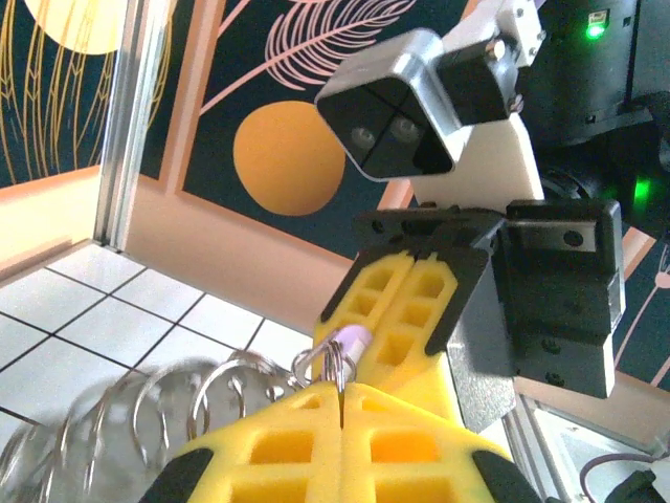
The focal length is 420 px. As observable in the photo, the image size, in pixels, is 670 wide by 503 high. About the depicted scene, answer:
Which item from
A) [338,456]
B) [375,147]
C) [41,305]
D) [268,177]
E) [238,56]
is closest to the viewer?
[338,456]

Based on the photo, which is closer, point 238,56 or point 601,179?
point 601,179

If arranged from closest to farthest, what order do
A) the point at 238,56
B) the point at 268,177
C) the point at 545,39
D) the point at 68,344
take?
1. the point at 545,39
2. the point at 68,344
3. the point at 238,56
4. the point at 268,177

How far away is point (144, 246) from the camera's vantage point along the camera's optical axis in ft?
2.40

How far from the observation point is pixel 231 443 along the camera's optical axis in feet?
0.22

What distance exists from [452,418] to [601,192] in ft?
0.48

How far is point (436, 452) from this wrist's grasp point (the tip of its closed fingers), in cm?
3.2

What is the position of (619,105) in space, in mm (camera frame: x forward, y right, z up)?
(181, 127, 66)

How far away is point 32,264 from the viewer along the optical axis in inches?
22.33

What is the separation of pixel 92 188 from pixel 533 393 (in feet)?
2.67

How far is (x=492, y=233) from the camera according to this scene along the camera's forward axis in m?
0.14

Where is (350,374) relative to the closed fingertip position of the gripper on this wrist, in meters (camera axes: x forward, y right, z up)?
(0.027, 0.004, -0.001)

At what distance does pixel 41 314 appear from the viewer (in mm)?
487

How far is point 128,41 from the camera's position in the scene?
57.8cm

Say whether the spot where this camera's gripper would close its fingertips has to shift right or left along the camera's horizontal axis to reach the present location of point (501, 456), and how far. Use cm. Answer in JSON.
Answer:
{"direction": "right", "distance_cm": 2.4}

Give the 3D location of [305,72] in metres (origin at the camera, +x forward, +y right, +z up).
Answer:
(0.590, -0.040, 0.259)

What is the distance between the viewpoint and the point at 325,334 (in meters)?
0.14

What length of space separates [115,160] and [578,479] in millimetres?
836

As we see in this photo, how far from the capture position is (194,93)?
24.55 inches

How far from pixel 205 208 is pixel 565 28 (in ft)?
1.99

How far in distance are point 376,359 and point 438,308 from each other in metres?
0.02

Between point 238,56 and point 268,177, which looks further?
point 268,177

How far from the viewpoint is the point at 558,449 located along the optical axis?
622mm

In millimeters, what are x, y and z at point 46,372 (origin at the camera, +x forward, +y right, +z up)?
(424, -297, -123)

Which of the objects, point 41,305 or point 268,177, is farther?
point 268,177

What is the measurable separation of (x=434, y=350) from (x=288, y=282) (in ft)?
2.01

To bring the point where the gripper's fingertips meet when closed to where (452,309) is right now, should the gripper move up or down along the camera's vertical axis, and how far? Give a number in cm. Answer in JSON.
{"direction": "up", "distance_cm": 1.8}
